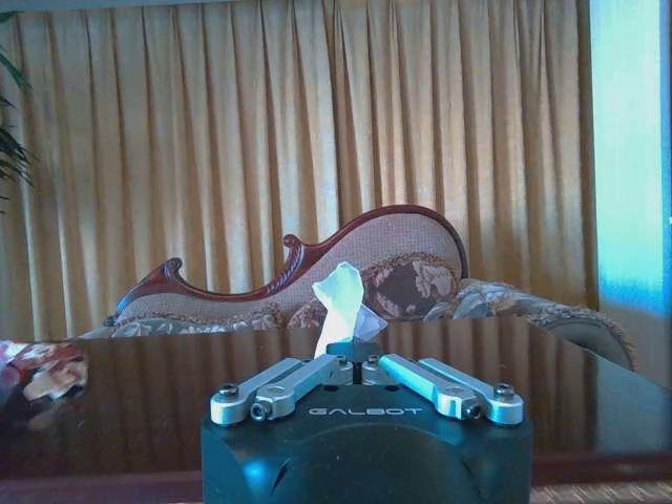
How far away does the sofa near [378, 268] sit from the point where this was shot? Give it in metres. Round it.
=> Around 1.67 metres
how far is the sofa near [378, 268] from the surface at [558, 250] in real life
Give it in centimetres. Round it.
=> Around 143 centimetres
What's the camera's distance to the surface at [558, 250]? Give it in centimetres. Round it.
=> Around 247 centimetres
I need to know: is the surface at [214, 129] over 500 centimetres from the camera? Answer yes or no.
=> No
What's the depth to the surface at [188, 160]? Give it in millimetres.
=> Around 2420 millimetres
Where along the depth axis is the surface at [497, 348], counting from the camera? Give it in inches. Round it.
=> Around 23 inches
